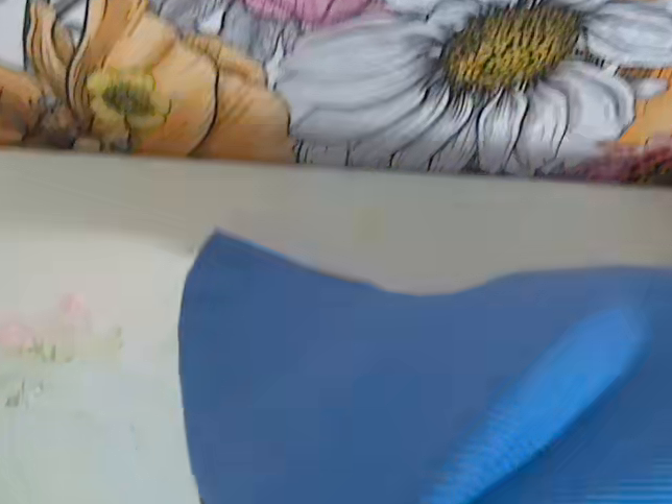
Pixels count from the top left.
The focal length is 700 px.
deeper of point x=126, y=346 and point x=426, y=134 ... point x=426, y=134
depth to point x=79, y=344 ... 465 mm
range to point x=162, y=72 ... 508 mm
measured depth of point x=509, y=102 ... 573 mm
